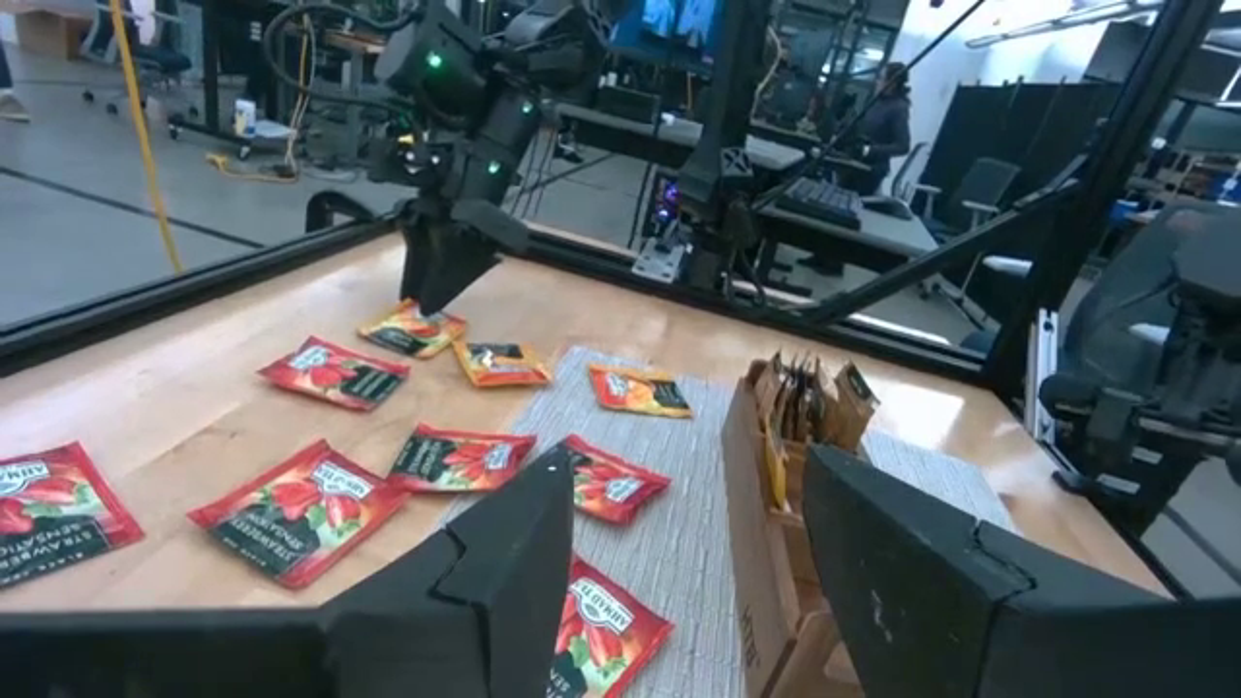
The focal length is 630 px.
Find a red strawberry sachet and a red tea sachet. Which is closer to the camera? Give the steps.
Red strawberry sachet: at (66, 522), depth ≈ 25.8 cm
Red tea sachet: at (303, 512), depth ≈ 29.0 cm
Depths: 25.8 < 29.0
Closer: red strawberry sachet
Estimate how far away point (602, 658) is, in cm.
25.4
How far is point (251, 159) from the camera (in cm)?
324.2
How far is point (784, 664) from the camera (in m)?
0.243
